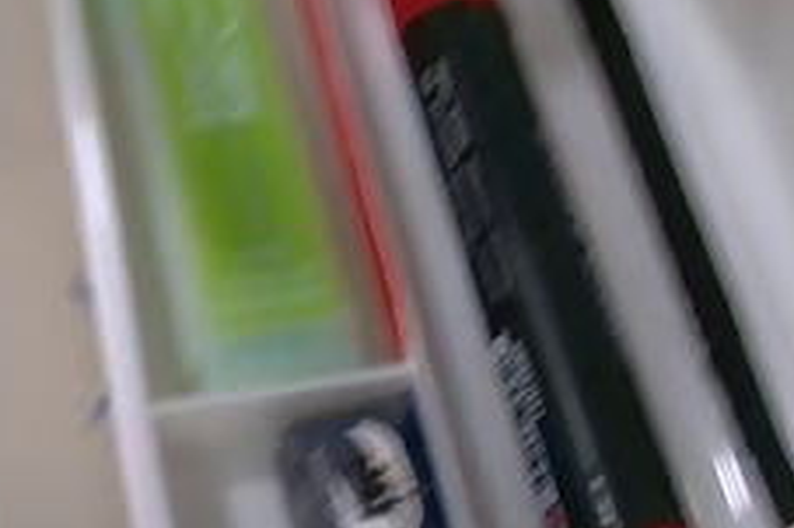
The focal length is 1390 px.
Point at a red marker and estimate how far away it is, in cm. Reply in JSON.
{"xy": [596, 463], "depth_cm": 17.5}
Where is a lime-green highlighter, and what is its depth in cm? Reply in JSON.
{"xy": [260, 302], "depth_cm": 18.5}
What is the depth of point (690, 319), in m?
0.196
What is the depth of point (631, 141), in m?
0.207
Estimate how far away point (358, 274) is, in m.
0.193
